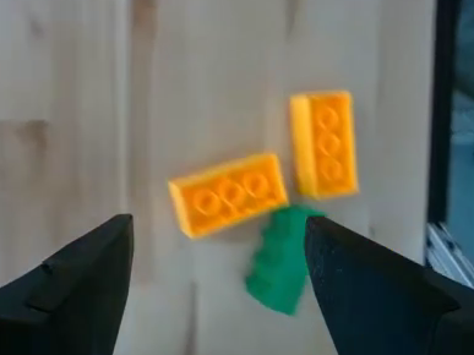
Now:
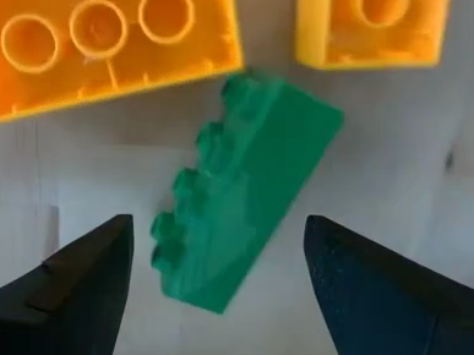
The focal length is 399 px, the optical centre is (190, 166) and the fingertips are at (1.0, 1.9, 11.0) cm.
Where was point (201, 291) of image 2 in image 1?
[279, 302]
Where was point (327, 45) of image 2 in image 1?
[316, 185]
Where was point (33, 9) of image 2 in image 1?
[208, 188]
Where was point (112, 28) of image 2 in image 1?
[236, 193]
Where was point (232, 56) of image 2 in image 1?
[281, 197]
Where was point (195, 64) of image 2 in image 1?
[266, 202]
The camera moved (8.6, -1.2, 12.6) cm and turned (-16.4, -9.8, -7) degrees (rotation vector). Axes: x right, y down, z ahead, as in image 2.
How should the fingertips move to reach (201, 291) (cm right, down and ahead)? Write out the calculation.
In image 1: (279, 302)
Lens distortion: small
Corrected for the turn = (279, 302) rotated by (16.4, 9.8, 7) degrees = (336, 200)
Parallax in x = 336 - 201 = 135 px
Pixels from centre = 336 - 190 = 146 px
Depth = (focal length × move right - pixels from centre × move ahead) / parallax = (399 × 8.6 - 146 × 12.6) / 135 = (3431.4 - 1839.6) / 135 = 1591.8 / 135 = 11.8 cm
Right of the camera = (x - centre x) × depth / focal length = (201 - 190) × 11.8 / 399 = 0.3 cm
Down from the camera = (y - centre y) × depth / focal length = (291 - 166) × 11.8 / 399 = 3.7 cm
From the fingertips = (right, down, depth) - fingertips = (0.3, 3.7, 11.8) - (1.0, 1.9, 11.0) = (-0.7, 1.8, 0.8) cm
Between the fingers? no
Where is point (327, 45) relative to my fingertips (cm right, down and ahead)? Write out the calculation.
In image 1: (316, 185)
Lens distortion: small
Corrected for the turn = (316, 185) rotated by (16.4, 9.8, 7) degrees = (404, 88)
Parallax in x = 404 - 327 = 77 px
Pixels from centre = 404 - 190 = 214 px
Depth = (focal length × move right - pixels from centre × move ahead) / parallax = (399 × 8.6 - 214 × 12.6) / 77 = (3431.4 - 2696.4) / 77 = 735 / 77 = 9.5 cm
Right of the camera = (x - centre x) × depth / focal length = (327 - 190) × 9.5 / 399 = 3.3 cm
Down from the camera = (y - centre y) × depth / focal length = (45 - 166) × 9.5 / 399 = -2.9 cm
From the fingertips = (right, down, depth) - fingertips = (3.3, -2.9, 9.5) - (1.0, 1.9, 11.0) = (2.3, -4.8, -1.5) cm
Between the fingers? no
